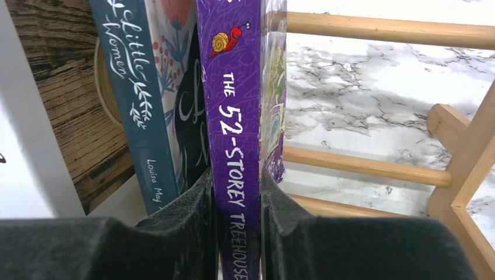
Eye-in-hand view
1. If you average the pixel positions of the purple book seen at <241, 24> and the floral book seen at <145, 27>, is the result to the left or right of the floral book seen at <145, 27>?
Right
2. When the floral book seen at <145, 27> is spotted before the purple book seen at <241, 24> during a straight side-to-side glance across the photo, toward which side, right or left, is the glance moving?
Right
